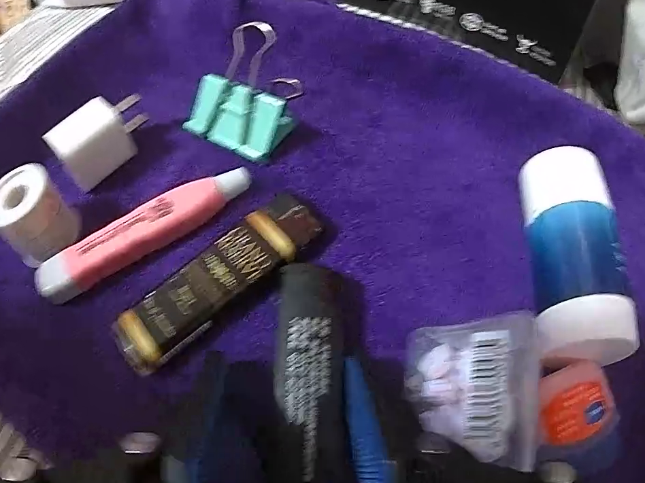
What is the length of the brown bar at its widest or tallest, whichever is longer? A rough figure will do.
Roughly 8 centimetres at its longest.
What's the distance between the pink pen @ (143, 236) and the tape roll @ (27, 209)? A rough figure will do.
Just about 5 centimetres.
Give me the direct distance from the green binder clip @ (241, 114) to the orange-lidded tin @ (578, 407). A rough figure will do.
They're about 16 centimetres apart.
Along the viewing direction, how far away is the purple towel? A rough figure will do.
About 17 centimetres.
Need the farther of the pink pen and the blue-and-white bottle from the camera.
I think the pink pen.
